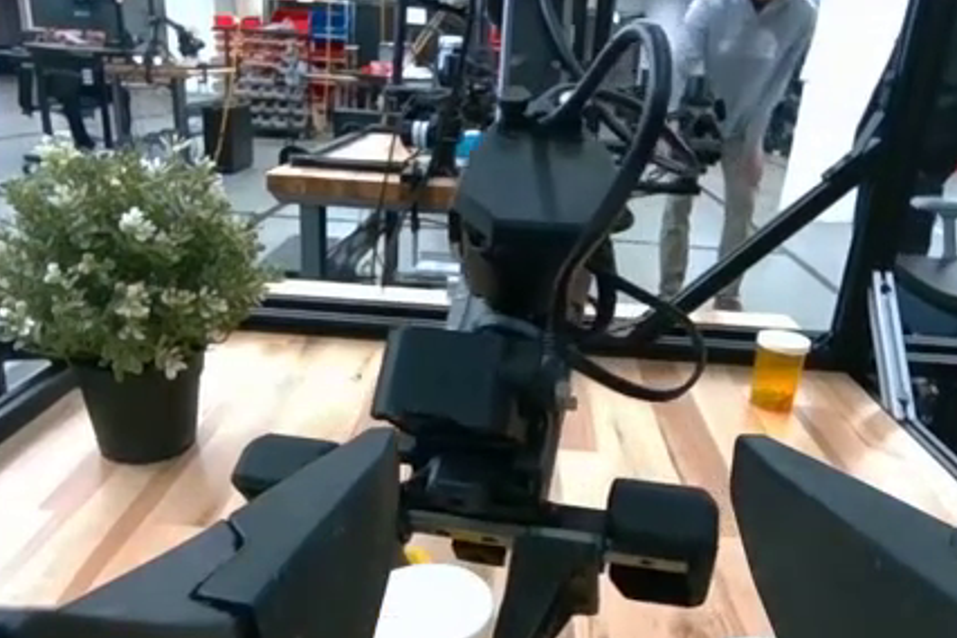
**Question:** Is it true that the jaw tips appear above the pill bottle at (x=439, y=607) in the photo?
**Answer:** Yes

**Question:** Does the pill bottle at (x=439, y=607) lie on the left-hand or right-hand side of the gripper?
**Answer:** Left

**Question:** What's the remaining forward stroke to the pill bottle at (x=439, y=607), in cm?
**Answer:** About 10.0cm

